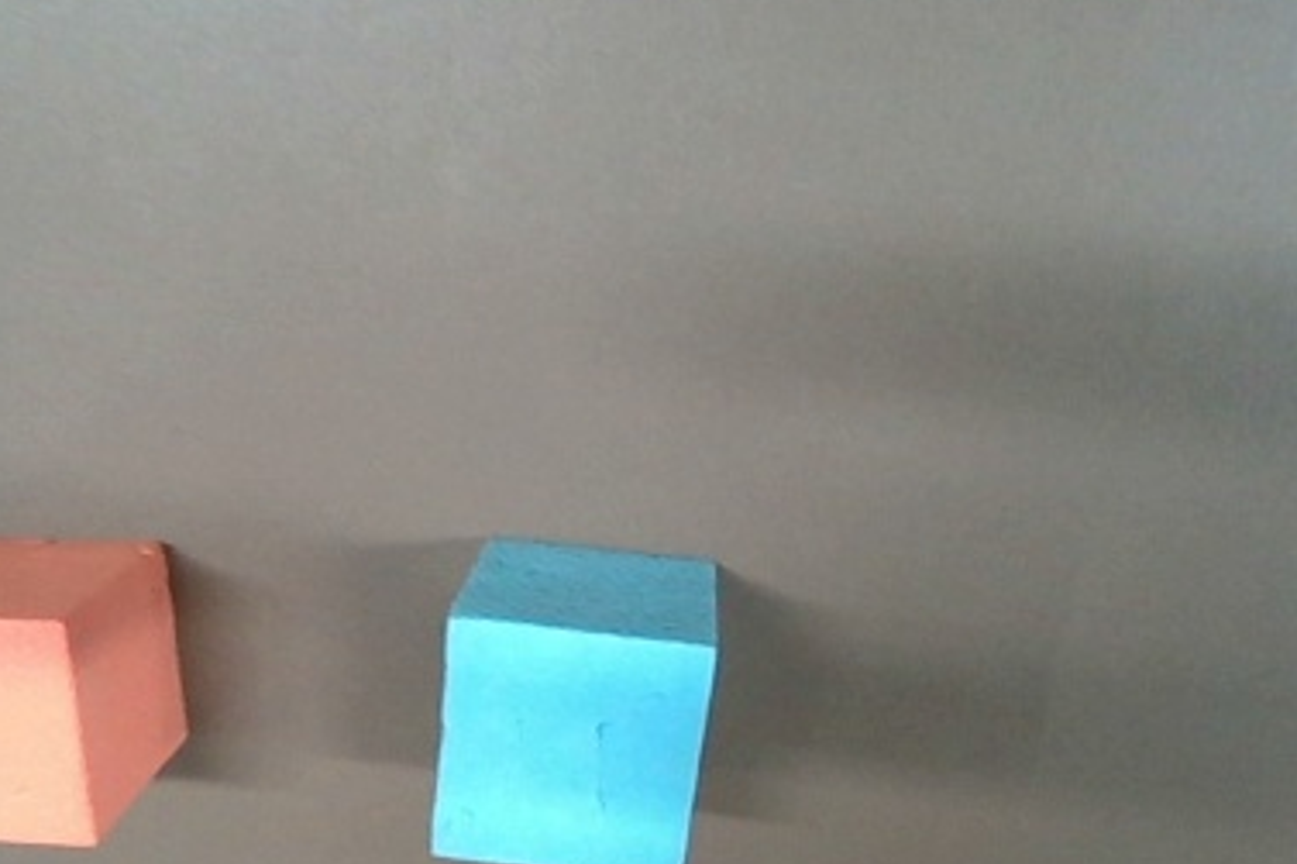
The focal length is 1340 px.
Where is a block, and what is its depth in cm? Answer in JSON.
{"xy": [15, 707], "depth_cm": 31.3}
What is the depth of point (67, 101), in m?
0.324
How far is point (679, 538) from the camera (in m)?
0.340
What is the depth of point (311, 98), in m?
0.316
